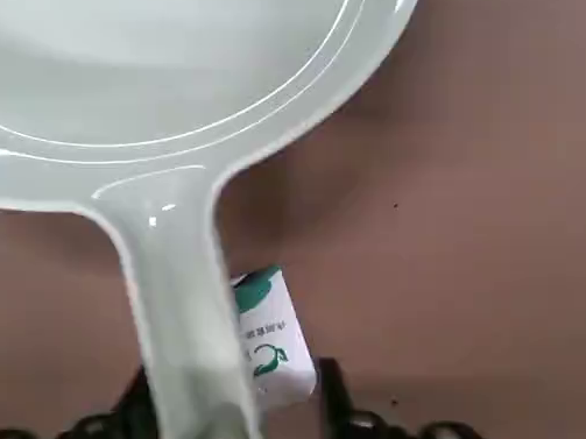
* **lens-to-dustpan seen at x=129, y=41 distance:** 18.1 cm
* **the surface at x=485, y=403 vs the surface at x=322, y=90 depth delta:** 6.6 cm
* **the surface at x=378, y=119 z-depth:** 20.0 cm
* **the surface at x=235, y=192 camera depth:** 20.0 cm
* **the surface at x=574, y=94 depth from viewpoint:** 20.9 cm
